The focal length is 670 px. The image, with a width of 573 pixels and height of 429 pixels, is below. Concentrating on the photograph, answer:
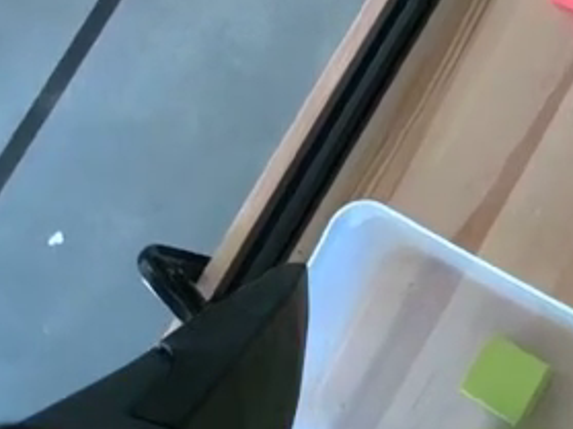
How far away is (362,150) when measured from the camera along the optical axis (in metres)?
0.386

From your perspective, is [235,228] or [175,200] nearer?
[235,228]

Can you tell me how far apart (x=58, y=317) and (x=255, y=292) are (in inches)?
64.24

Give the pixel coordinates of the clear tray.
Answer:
(362, 345)

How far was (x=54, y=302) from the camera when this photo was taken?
1.647 m

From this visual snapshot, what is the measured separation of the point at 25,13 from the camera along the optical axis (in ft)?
6.418

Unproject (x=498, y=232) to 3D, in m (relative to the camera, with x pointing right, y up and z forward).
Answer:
(0.111, -0.010, 0.337)

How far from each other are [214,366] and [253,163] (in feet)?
4.631

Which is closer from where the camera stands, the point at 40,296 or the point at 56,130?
the point at 40,296

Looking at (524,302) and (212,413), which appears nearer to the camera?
(212,413)

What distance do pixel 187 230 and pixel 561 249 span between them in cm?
124.7

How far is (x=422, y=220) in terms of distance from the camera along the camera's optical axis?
0.359 m

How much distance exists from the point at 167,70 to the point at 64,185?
0.375 meters

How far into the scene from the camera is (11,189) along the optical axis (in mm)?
1803

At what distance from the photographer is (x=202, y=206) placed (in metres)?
1.513

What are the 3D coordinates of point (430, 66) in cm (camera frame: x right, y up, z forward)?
(8.4, 8.6, 37.8)

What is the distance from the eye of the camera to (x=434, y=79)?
0.375 meters

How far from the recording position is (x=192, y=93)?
1.606 m
